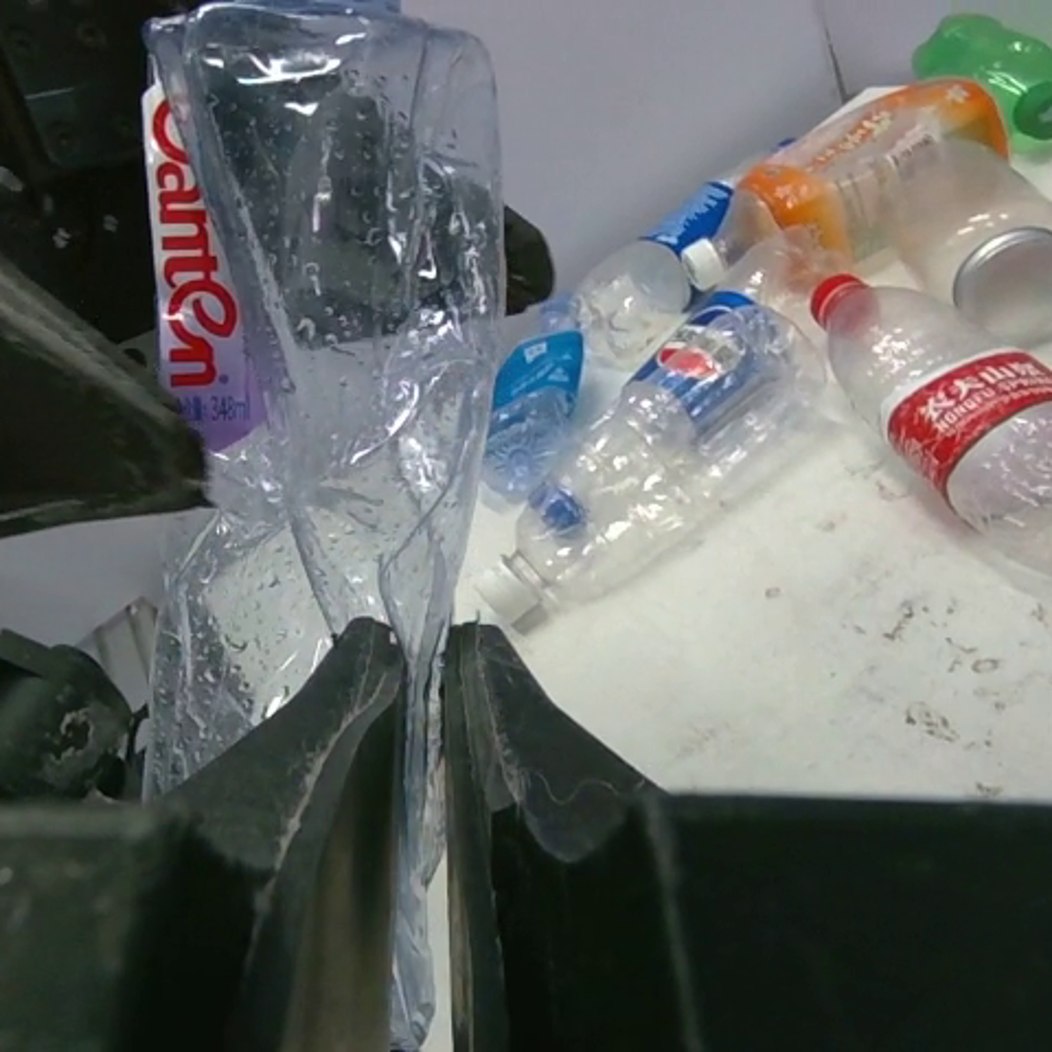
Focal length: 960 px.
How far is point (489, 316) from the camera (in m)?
0.141
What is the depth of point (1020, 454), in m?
0.372
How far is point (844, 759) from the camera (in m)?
0.361
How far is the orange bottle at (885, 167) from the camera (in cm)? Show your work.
True span: about 13.9 cm
Edge pixels: (787, 226), (995, 101)
Span in the image = sqrt((995 - 787)^2 + (226 - 101)^2) = 243 px
Depth = focal length * true span / span in the image = 960 * 13.9 / 243 = 54.9 cm
